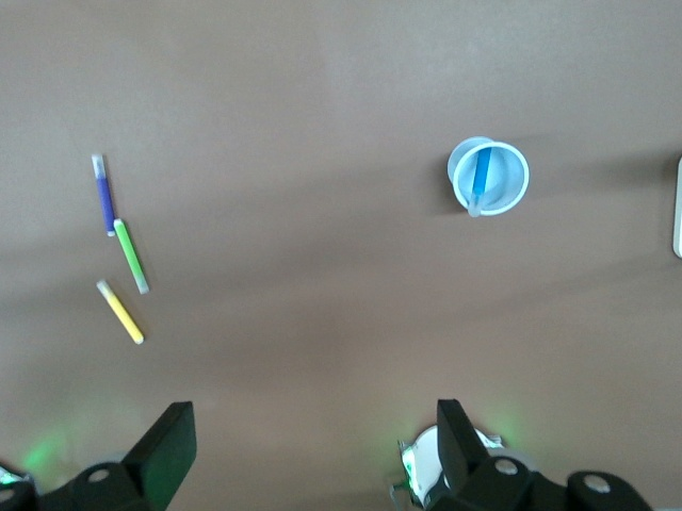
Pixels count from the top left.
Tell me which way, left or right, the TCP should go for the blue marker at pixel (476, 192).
Right.
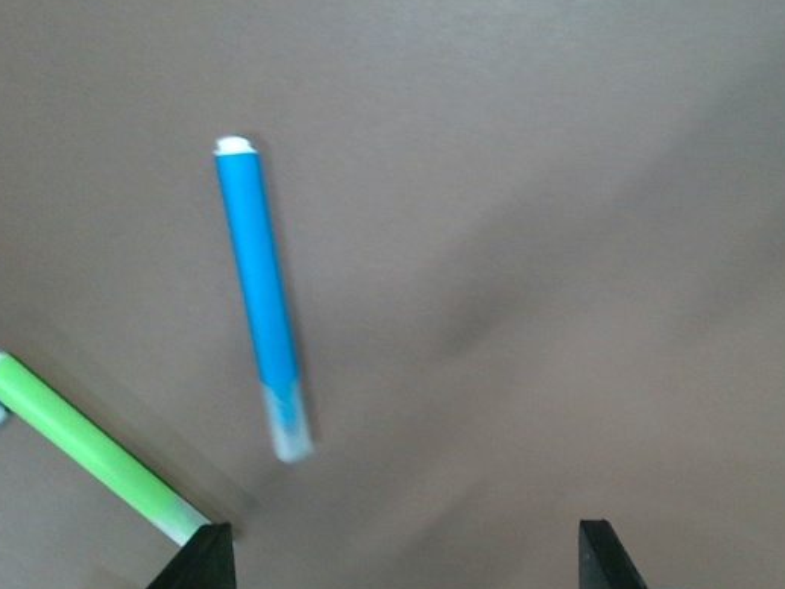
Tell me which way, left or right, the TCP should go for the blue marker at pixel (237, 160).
Left.
